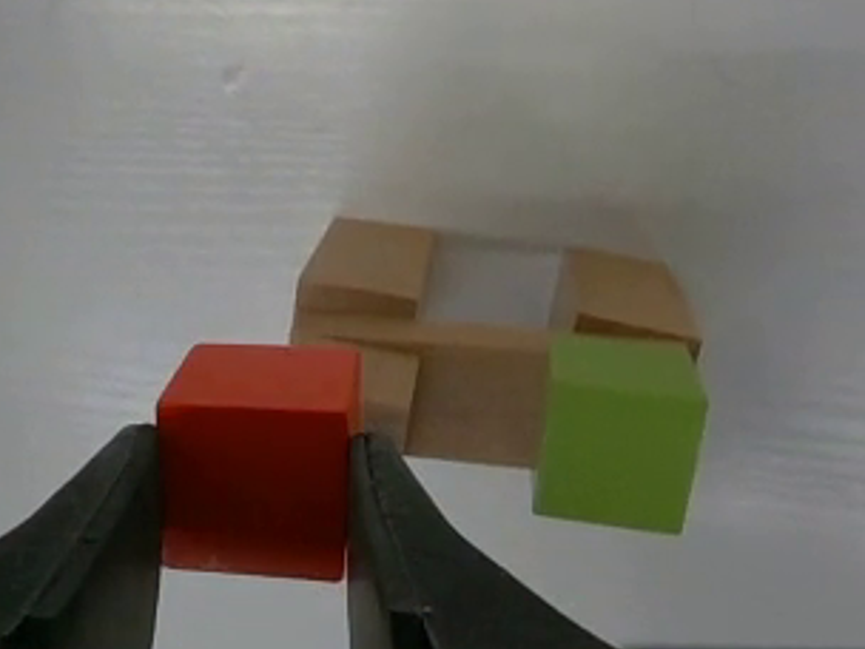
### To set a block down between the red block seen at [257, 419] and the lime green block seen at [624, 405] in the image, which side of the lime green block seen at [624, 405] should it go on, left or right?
left

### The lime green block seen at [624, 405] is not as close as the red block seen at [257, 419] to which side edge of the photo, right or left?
left

